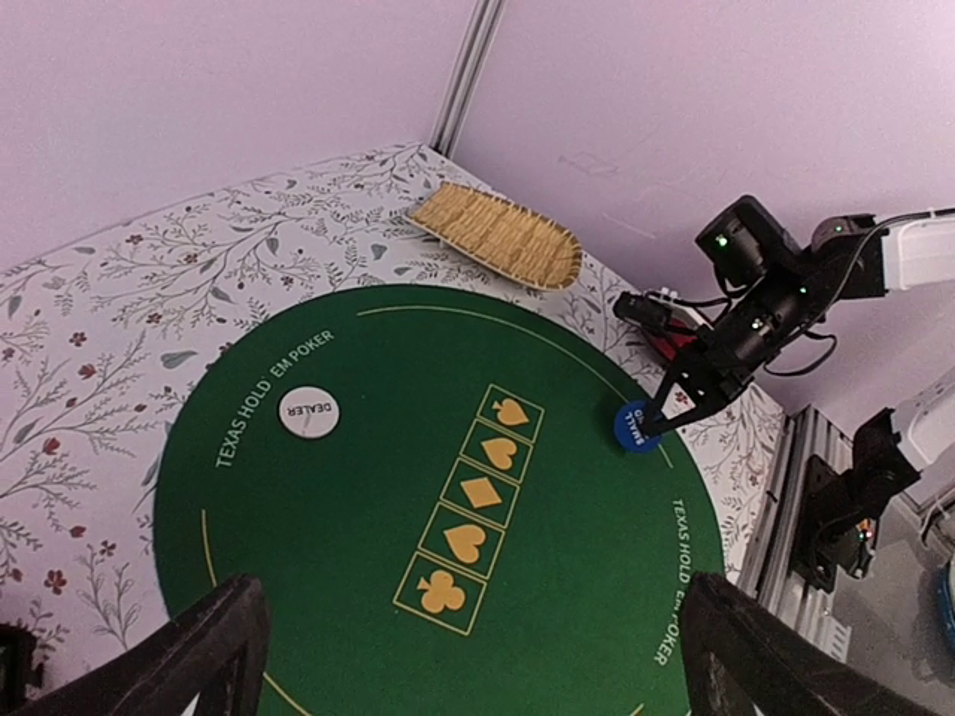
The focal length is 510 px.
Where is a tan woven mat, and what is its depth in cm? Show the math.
Location: (499, 234)
Opposite edges: (427, 198), (578, 274)
Apparent span = √((578 - 427)² + (274 - 198)²) = 169 px
Real span ≈ 20.9 cm
Depth = focal length · real span / apparent span = 510 · 20.9 / 169 = 63.1 cm
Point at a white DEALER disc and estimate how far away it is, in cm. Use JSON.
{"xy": [309, 412], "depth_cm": 38.1}
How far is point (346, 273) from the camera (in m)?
0.510
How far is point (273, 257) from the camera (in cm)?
49.4
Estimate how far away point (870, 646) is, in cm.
37.5
